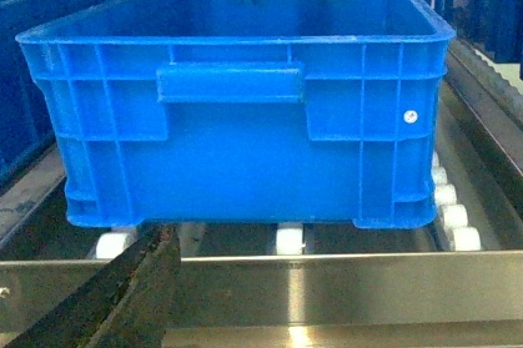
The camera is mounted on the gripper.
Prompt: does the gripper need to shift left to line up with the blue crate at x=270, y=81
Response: Yes

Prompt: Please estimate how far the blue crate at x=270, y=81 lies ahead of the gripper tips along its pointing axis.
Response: 0.241 m

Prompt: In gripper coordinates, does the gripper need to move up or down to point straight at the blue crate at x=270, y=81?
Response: Down

